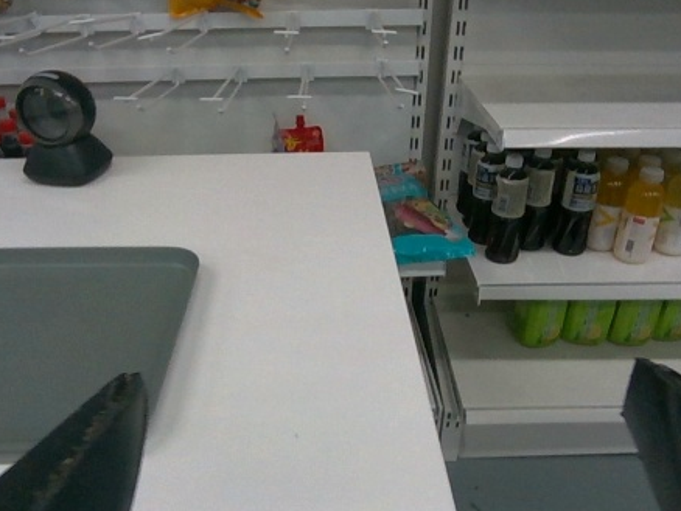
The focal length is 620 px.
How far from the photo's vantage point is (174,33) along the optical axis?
3.895 feet

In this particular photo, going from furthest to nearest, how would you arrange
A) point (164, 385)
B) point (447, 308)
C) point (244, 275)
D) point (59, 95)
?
point (447, 308)
point (59, 95)
point (244, 275)
point (164, 385)

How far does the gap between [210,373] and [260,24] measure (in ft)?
2.90

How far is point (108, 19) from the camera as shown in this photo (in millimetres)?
1162

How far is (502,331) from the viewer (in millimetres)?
1411

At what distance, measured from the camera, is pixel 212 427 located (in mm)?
429

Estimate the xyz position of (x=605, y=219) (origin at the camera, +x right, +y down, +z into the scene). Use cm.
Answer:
(50.0, -6.8, 118.5)

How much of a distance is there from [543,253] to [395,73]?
0.46m

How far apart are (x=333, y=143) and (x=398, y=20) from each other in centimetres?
28.2

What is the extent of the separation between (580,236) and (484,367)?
33.2 cm

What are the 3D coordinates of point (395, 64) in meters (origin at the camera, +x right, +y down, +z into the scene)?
(0.110, -0.385, 1.248)

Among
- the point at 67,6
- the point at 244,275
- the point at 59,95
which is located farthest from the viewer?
the point at 67,6

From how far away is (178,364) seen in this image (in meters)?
0.48

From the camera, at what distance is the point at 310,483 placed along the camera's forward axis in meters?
0.39

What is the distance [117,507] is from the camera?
88mm

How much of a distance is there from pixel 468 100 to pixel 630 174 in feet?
1.07

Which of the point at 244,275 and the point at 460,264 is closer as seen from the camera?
the point at 244,275

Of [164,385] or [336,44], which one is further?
[336,44]

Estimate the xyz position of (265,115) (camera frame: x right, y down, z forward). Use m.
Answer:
(-0.158, -0.293, 1.290)

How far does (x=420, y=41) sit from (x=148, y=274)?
0.86 meters

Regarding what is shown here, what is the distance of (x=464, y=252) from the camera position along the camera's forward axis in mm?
1062

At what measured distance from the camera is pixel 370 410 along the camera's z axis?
0.45m

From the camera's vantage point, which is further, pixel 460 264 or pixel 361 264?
pixel 460 264
